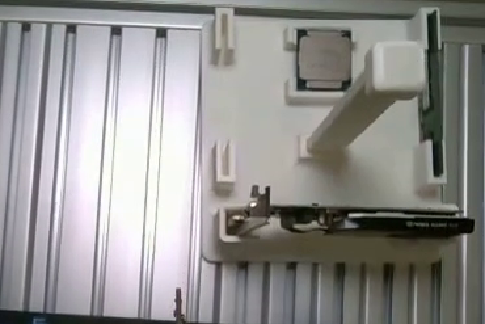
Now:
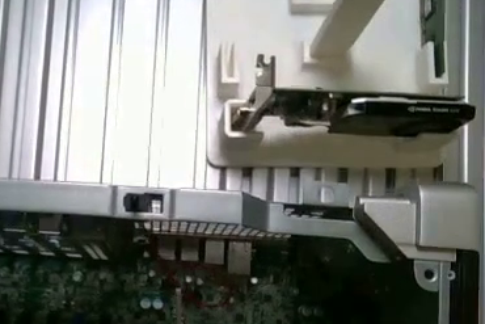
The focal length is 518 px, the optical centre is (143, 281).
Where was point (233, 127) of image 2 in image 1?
[229, 232]
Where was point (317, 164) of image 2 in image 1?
[314, 260]
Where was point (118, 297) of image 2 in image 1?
out of view
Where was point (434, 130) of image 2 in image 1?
[432, 236]
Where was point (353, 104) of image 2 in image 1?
[349, 218]
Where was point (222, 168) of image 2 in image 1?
[217, 263]
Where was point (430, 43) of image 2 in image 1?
[429, 141]
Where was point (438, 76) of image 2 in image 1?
[436, 176]
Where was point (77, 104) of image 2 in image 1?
[70, 197]
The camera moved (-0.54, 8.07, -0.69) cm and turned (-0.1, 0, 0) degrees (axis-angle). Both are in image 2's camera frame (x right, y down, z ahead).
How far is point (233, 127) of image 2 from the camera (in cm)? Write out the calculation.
Same point in image 1: (229, 232)
Lens distortion: small
With the camera's turn undone = (229, 232) rotated by (0.1, 0, 0) degrees = (229, 231)
Disparity in y = 231 - 127 = 104 px
Pixels from centre = 231 - 281 = -50 px
Depth = (focal length · move down - pixels from centre · move ahead) / disparity = (518 · 8.07 - (-50) · (-0.69)) / 104 = (4180.26 - 34.5) / 104 = 4145.76 / 104 = 39.9 cm
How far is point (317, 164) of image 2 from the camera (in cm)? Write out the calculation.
Same point in image 1: (314, 260)
Lens distortion: small
With the camera's turn undone = (314, 260) rotated by (0.1, 0, 0) degrees = (314, 259)
Disparity in y = 259 - 164 = 95 px
Pixels from centre = 259 - 281 = -22 px
Depth = (focal length · move down - pixels from centre · move ahead) / disparity = (518 · 8.07 - (-22) · (-0.69)) / 95 = (4180.26 - 15.18) / 95 = 4165.08 / 95 = 43.8 cm
